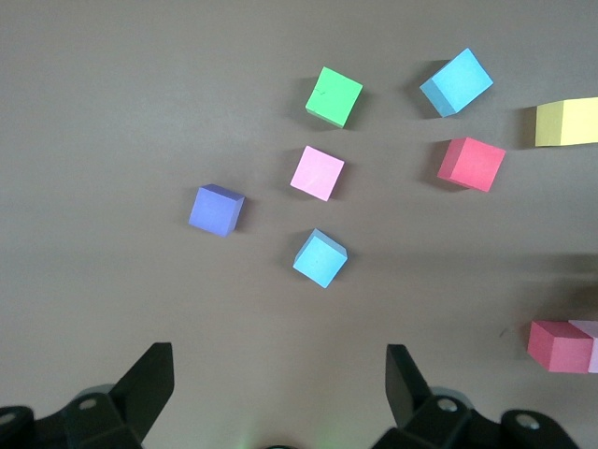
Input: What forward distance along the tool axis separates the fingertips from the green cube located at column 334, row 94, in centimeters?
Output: 35.5 cm.
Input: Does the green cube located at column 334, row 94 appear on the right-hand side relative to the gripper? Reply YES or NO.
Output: YES.
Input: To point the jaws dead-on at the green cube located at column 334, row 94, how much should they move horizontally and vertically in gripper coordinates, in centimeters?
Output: Right 5.5 cm / up 21.7 cm.
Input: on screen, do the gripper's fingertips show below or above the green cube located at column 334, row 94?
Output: Below.
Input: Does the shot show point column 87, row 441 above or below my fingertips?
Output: Below.
